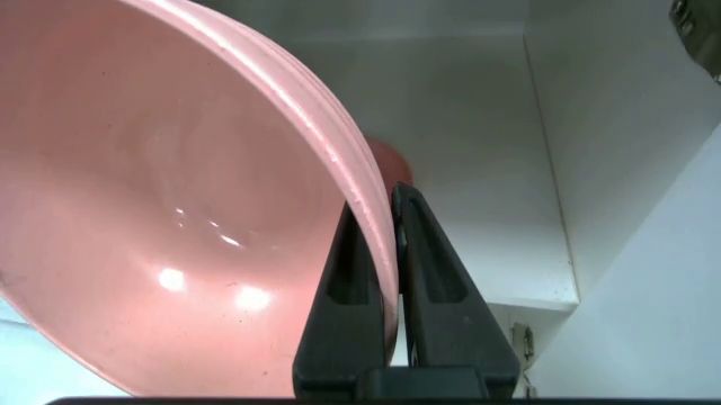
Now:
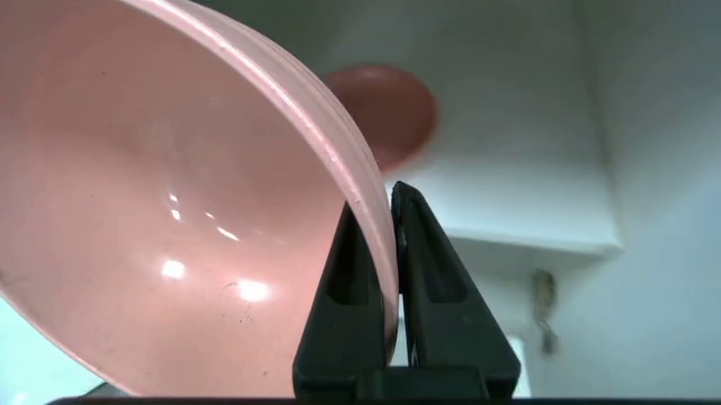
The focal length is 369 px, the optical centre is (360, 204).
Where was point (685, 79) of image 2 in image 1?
[614, 159]
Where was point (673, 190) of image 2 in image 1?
[614, 254]
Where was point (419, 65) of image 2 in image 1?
[397, 136]
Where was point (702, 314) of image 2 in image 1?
[645, 367]
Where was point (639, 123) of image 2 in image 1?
[586, 192]
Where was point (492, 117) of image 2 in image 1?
[462, 184]
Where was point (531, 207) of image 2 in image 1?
[498, 267]
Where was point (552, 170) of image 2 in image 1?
[516, 232]
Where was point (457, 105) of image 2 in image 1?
[431, 172]
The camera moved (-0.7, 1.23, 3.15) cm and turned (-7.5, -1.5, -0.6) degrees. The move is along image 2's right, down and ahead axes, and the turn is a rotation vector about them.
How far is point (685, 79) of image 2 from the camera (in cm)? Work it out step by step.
Same point in image 1: (614, 159)
Lens distortion: small
Corrected for the turn = (614, 159) rotated by (7.5, 1.5, 0.6) degrees = (636, 110)
Disparity in x = 636 - 685 = -49 px
Pixels from centre = 636 - 360 = 276 px
Depth = (focal length * move right - pixels from centre * move ahead) / disparity = (369 * (-0.7) - 276 * 3.15) / (-49) = (-258.3 - 869.4) / (-49) = -1127.7 / (-49) = 23.0 cm
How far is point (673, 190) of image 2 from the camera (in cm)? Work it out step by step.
Same point in image 1: (614, 254)
Lens distortion: small
Corrected for the turn = (614, 254) rotated by (7.5, 1.5, 0.6) degrees = (626, 209)
Disparity in x = 626 - 673 = -47 px
Pixels from centre = 626 - 360 = 266 px
Depth = (focal length * move right - pixels from centre * move ahead) / disparity = (369 * (-0.7) - 266 * 3.15) / (-47) = (-258.3 - 837.9) / (-47) = -1096.2 / (-47) = 23.3 cm
